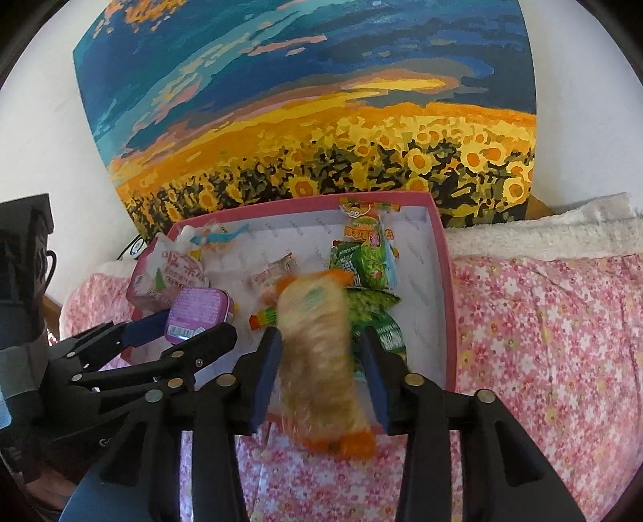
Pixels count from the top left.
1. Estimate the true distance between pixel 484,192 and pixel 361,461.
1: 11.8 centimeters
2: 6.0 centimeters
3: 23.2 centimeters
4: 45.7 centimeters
3
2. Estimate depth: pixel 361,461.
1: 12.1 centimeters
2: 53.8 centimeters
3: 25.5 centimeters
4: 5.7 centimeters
1
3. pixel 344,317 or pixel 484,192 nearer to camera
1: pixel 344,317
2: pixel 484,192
1
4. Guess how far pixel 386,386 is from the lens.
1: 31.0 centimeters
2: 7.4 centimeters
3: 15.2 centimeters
2
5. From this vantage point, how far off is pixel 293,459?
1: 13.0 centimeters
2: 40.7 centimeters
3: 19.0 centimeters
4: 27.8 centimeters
1
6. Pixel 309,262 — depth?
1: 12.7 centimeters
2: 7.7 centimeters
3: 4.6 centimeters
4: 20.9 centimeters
4
